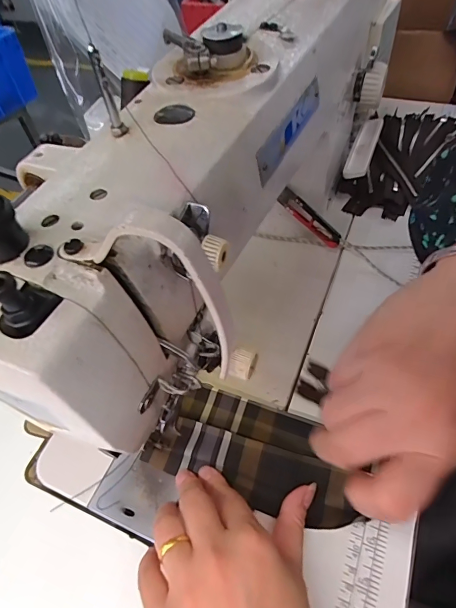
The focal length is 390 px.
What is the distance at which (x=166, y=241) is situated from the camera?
0.400 feet

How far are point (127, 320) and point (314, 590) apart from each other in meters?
0.232

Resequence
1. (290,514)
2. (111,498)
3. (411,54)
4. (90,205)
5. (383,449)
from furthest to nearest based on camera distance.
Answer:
(411,54), (111,498), (290,514), (383,449), (90,205)

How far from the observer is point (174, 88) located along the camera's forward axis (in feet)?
0.739

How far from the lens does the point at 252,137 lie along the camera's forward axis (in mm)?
220

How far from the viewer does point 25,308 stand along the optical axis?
5.29 inches

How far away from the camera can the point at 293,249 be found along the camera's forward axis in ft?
1.481

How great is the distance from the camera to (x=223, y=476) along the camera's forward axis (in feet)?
0.991

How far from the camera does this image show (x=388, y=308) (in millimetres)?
215

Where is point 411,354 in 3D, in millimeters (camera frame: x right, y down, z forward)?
(90, 25, 192)

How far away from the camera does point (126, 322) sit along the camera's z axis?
0.524 feet

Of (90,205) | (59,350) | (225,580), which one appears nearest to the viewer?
(59,350)

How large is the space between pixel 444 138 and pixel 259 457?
0.501m

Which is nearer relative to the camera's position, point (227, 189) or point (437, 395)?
point (437, 395)

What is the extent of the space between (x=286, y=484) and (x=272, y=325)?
0.149 metres

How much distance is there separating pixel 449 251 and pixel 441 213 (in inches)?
1.53

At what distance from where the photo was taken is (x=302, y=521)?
0.895 ft

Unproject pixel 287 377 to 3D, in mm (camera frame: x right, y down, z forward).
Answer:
(54, 67, 360)

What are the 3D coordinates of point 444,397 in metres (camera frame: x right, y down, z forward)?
(0.101, 0.043, 0.182)

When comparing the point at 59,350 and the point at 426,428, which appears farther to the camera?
the point at 426,428

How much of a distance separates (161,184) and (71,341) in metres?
0.081

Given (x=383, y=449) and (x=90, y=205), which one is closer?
(x=90, y=205)

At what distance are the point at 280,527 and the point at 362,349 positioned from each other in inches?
5.85
